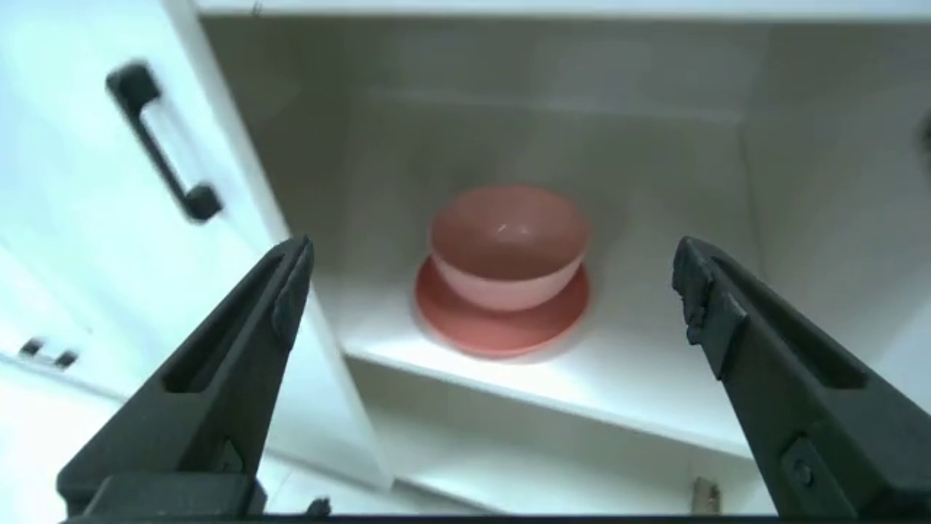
<question>Please tell me the depth of the pink plate at column 492, row 334 as seen from the camera.</question>
<answer>16.2 inches</answer>
<question>What depth does the camera see the round pink bowl at column 512, row 232 at?</question>
<answer>18.7 inches</answer>
<question>how wide is the round pink bowl at column 512, row 232, more than 7.9 inches? Return a boolean.</question>
<answer>false</answer>
